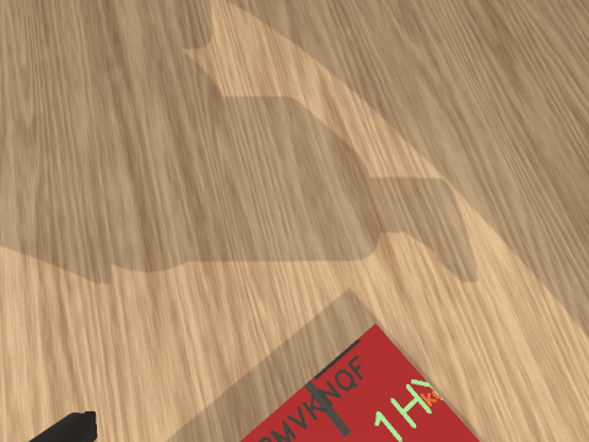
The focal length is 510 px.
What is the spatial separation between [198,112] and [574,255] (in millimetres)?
140

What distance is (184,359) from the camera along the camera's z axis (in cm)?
15.7

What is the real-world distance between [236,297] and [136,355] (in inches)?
1.36

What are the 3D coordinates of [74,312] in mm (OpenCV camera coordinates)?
(-70, 29, 164)

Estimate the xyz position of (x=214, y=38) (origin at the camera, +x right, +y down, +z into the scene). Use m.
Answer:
(-0.032, -0.072, 0.203)

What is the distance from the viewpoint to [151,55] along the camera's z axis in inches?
7.92

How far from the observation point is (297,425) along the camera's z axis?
0.134 metres

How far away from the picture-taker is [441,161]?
0.179m

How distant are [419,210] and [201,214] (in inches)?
2.91

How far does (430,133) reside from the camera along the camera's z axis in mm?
183

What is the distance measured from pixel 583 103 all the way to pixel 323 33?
0.102m

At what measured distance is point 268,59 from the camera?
0.198 meters

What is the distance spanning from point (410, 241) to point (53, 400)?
0.120 metres

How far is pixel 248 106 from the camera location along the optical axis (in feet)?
0.626

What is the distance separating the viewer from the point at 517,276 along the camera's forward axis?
0.532 feet

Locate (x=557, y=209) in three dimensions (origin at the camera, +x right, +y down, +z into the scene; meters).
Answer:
(0.089, -0.004, 0.170)

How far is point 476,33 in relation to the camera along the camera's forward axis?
0.655ft
